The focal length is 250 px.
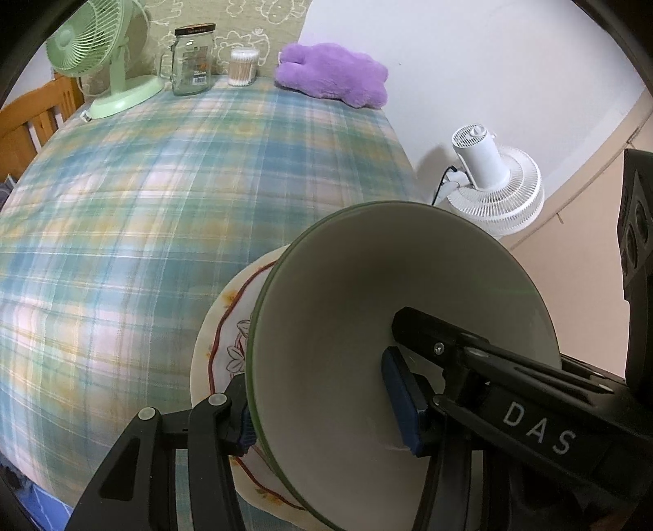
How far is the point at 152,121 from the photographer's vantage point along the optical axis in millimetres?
246

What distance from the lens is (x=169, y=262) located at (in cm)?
18.0

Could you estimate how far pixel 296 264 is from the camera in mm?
76

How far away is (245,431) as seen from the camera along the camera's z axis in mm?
68

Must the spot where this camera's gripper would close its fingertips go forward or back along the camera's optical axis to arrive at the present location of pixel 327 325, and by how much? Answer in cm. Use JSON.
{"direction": "back", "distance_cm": 2.8}

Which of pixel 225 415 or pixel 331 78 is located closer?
pixel 225 415

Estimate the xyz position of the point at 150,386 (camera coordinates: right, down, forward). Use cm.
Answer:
(-12.9, 7.3, 13.7)

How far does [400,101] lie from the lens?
47.3cm

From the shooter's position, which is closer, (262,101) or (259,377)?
(259,377)

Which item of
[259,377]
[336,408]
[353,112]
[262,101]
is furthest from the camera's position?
[353,112]

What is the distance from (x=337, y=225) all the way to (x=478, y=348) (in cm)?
6.7

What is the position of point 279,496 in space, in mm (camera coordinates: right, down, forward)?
(-26, 111, 95)

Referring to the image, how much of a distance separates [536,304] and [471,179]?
1.789 feet

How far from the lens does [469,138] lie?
42.0cm

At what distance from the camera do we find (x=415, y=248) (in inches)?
4.29

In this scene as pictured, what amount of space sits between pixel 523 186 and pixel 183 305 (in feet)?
2.175

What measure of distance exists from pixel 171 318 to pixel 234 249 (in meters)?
0.079

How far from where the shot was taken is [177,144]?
0.237 m

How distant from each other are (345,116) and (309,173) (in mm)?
201

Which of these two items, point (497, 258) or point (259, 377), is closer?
point (259, 377)

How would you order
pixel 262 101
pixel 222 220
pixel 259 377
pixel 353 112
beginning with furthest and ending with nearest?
pixel 353 112, pixel 262 101, pixel 222 220, pixel 259 377

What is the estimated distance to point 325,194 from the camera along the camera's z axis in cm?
26.3

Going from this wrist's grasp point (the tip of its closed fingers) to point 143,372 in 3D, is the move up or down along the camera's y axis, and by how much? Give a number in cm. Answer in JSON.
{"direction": "down", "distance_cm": 2.9}

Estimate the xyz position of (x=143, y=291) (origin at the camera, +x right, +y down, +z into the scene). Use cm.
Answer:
(-15.0, 0.5, 16.3)

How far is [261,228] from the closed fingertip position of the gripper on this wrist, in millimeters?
139

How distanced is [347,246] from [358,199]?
202mm

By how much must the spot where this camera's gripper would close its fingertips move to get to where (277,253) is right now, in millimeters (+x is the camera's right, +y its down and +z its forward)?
(-34, -56, 35)
